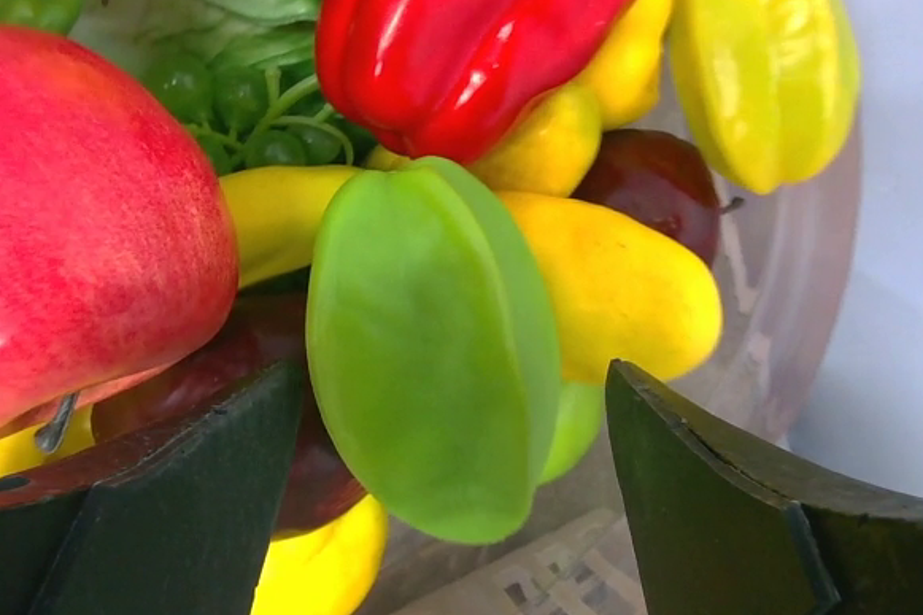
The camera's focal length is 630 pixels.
[request] If the green fruit located at x=434, y=340 and the red apple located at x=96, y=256 are sorted by x with reverse=True, which ends up last, the green fruit located at x=434, y=340 or the red apple?
a) the red apple
b) the green fruit
[reply] a
[request] Shifting the red fruit located at x=653, y=177 which way, left or right in the camera view, would widen the horizontal gap between it and the green fruit located at x=434, y=340?
a) right
b) left
[reply] a
[request] Cutting the photo along a vertical line between the red fruit located at x=653, y=177 and the red apple, which half, left or right, would the red apple end up in?
a) left
b) right
[reply] a
[request] If the gripper traveled in a straight line from the camera to each object, which trip would be shorter, the red fruit located at x=653, y=177 or the red apple?
a) the red fruit
b) the red apple
[reply] b
[request] If this photo were converted to a disparity image with closer points shown lighter, which would be darker, the red fruit located at x=653, y=177 or the red apple?
a) the red apple
b) the red fruit
[reply] b
